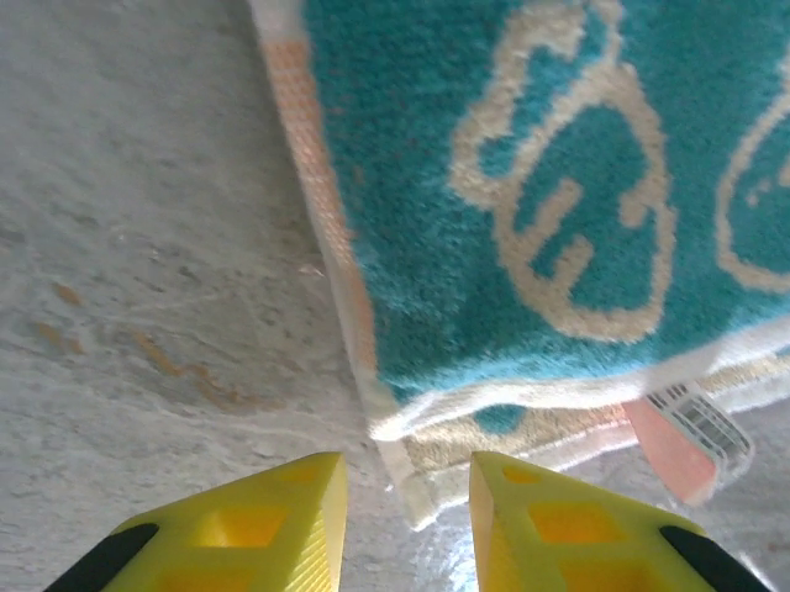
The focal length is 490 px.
Prompt: If only the right half of the picture were kept, would the part of the folded towel at pixel (532, 184) be cropped out?
Response: No.

Prompt: From the camera's view, which side of the gripper, left or right, is opposite the side the white care label at pixel (706, 426) is on?
Response: Left.

